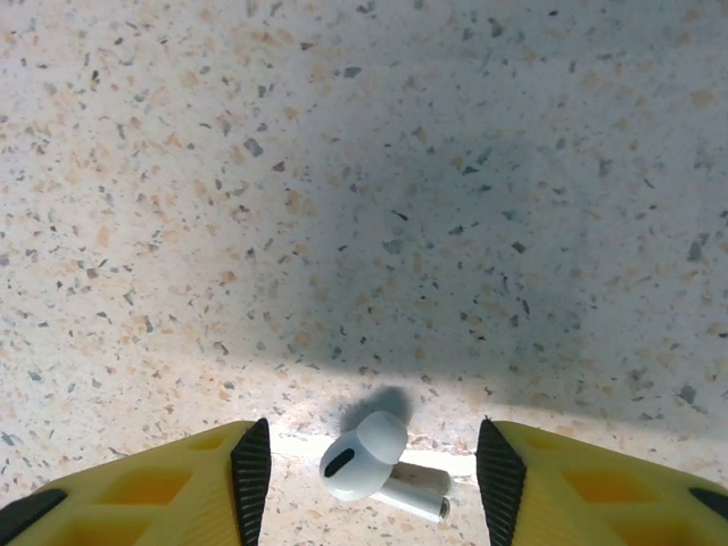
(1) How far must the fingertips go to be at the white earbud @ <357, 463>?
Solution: Straight-line range from the fingertips to the white earbud @ <357, 463>: 1.8 centimeters.
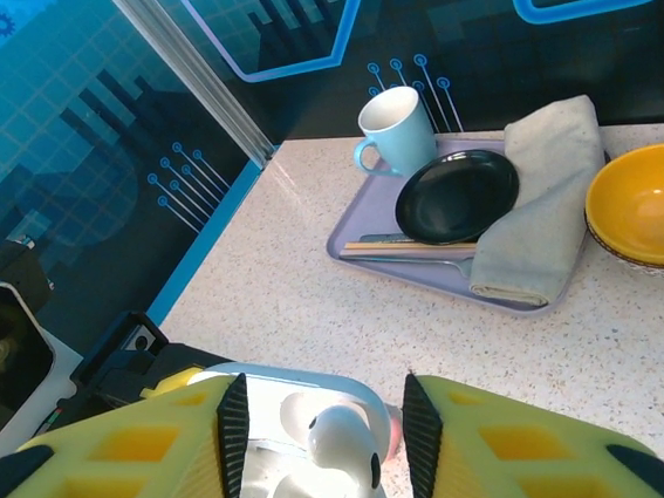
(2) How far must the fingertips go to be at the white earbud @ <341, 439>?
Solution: Straight-line range from the fingertips to the white earbud @ <341, 439>: 2.3 centimeters.
